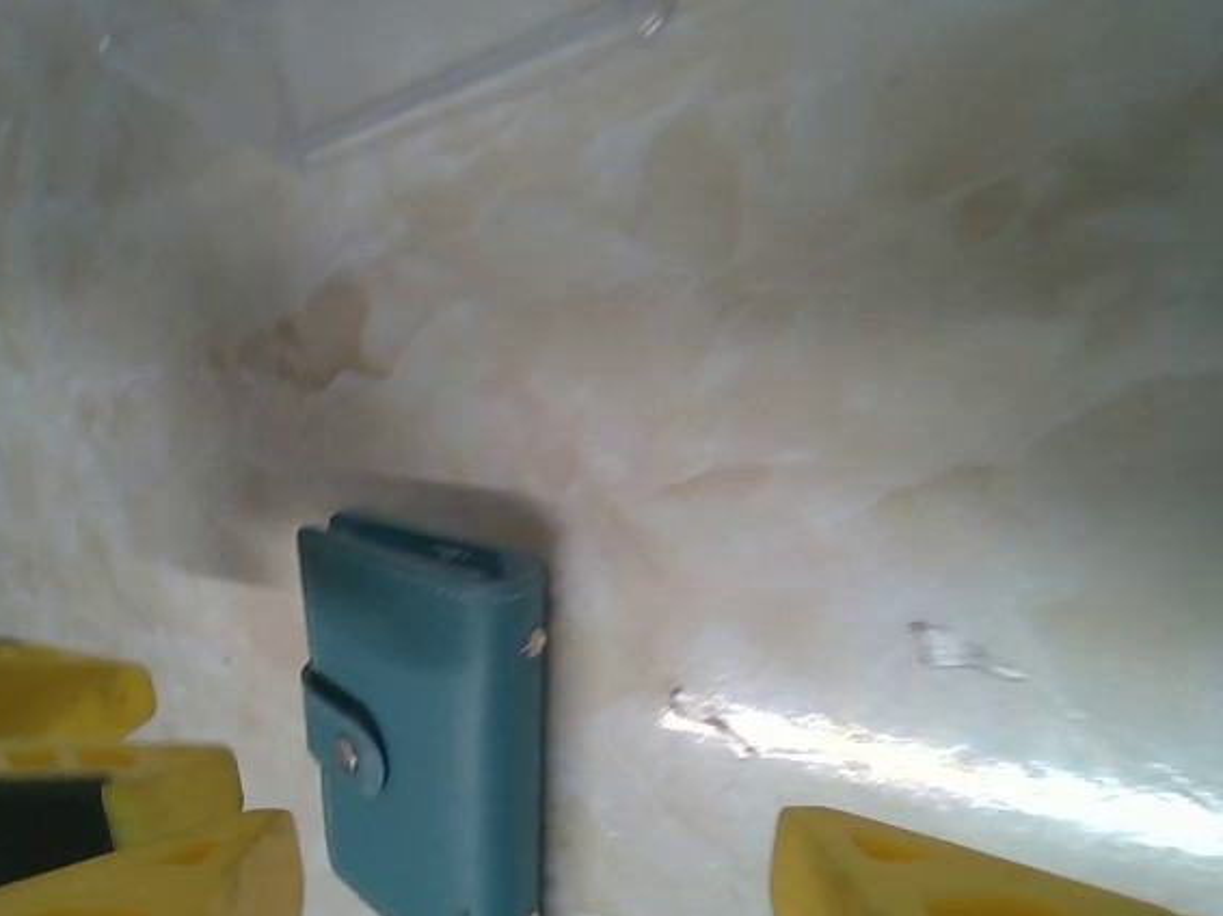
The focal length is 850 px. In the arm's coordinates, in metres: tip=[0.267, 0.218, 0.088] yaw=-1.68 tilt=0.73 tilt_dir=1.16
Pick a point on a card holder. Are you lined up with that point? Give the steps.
Card holder: at (424, 681)
Where the gripper would land, going straight down: (819, 641)
Gap right in the image ~ -0.076 m
Gap up in the image ~ -0.021 m
Image right, in the arm's axes = (cos(yaw), sin(yaw)) = (cos(-1.68), sin(-1.68)) = (-0.109, -0.994)
Image up, in the arm's axes = (-sin(yaw), cos(yaw)) = (0.994, -0.109)
Move = gap right * image right + gap up * image up = -0.076 * (-0.109, -0.994) + (-0.021) * (0.994, -0.109) = (-0.013, 0.078) m
Goal = tip + move = (0.267, 0.218) + (-0.013, 0.078) = (0.254, 0.296) m
Length of the move = sqrt((-0.013)**2 + 0.078**2) = 0.079 m
Lined up (within 0.02 m)? 0.079 >= 0.02, so no
